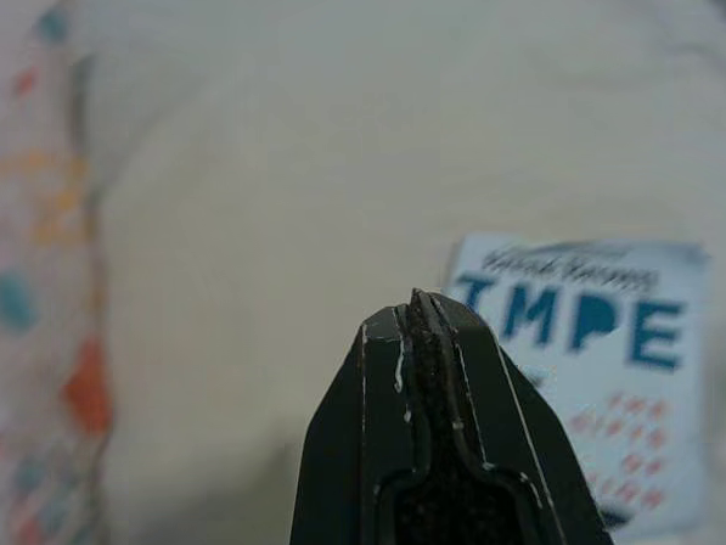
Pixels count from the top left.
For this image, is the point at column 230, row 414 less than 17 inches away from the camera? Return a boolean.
true
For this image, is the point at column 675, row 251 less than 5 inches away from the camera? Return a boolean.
false
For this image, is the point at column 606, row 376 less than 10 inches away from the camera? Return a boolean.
true
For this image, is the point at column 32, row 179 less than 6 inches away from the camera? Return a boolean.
false
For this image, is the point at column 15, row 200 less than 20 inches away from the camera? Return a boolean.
true
